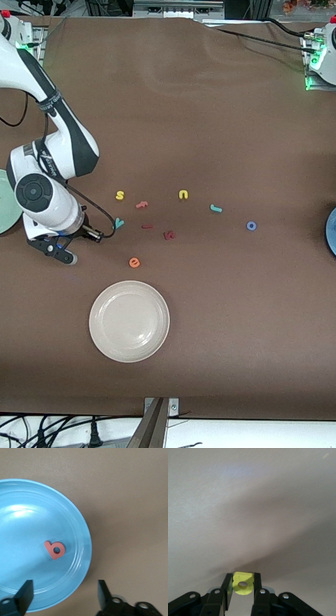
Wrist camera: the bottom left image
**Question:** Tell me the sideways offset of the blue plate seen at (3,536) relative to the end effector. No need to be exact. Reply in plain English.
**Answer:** The left/right gap between the gripper fingers and the blue plate seen at (3,536) measures 9 centimeters left.

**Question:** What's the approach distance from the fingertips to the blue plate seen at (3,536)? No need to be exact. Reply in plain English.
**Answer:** Ignoring sideways offset, the blue plate seen at (3,536) is ahead of the fingertips along the gripper's pointing direction by 4 centimeters.

